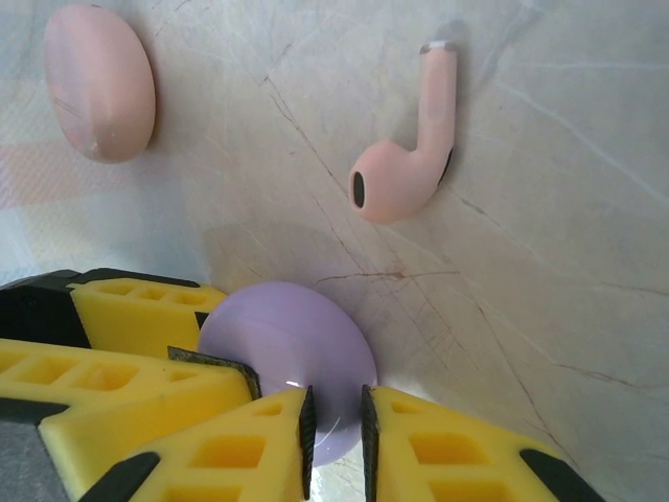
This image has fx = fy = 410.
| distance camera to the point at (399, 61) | 8 cm |
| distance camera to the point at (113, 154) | 14 cm |
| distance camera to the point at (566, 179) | 6 cm |
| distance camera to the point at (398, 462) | 6 cm |
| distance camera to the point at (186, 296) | 13 cm |
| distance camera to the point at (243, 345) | 10 cm |
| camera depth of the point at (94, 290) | 12 cm |
